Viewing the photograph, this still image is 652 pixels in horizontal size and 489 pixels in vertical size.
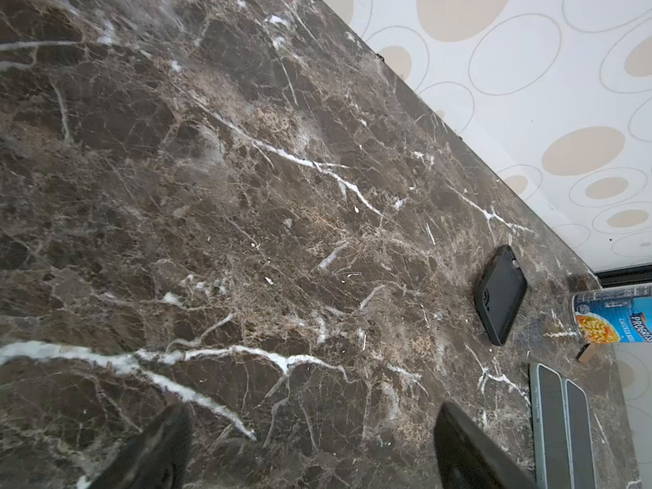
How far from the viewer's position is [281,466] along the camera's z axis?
200 millimetres

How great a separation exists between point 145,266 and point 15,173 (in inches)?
3.05

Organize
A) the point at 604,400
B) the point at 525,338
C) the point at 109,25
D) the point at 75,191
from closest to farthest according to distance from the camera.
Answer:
the point at 75,191, the point at 109,25, the point at 525,338, the point at 604,400

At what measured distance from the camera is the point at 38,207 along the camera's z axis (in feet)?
0.512

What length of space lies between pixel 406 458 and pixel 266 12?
0.406 m

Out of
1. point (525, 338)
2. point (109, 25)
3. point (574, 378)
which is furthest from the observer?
point (574, 378)

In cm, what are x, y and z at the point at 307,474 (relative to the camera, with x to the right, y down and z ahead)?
(-1.3, 14.9, 21.0)

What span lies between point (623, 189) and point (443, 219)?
424 millimetres

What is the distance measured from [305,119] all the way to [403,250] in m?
0.161

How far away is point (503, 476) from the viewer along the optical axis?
67 mm

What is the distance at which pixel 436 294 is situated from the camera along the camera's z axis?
350 mm

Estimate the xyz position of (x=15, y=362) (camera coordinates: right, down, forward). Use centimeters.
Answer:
(-14.8, 5.2, 13.7)

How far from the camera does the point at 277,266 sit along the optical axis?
236 millimetres

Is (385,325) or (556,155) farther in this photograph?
(556,155)

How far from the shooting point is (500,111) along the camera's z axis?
486mm

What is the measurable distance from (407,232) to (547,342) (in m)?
0.336

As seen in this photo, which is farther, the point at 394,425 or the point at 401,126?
the point at 401,126

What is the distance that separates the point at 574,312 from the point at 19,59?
30.59 inches

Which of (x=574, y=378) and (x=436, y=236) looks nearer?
(x=436, y=236)

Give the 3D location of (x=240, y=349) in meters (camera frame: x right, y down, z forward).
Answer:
(-0.058, 0.066, 0.203)

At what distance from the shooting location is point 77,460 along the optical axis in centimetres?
14.2

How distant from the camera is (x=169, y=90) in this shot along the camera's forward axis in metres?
0.217

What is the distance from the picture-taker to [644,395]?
26.61 inches
